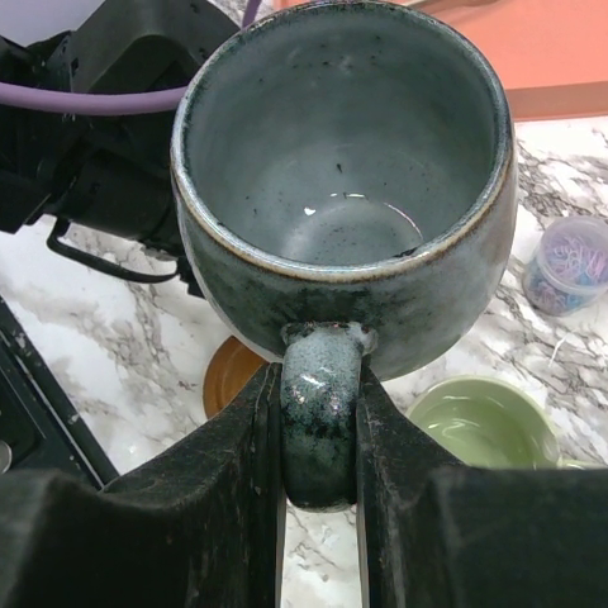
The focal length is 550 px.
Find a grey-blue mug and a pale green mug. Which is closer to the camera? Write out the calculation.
Grey-blue mug: pixel (346, 171), depth ≈ 18.0 cm
Pale green mug: pixel (476, 414), depth ≈ 35.7 cm
Compare the depths: 18.0 < 35.7
Closer to the camera: grey-blue mug
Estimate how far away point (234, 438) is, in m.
0.092
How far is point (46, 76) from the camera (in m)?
0.243
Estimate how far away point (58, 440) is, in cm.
41.1
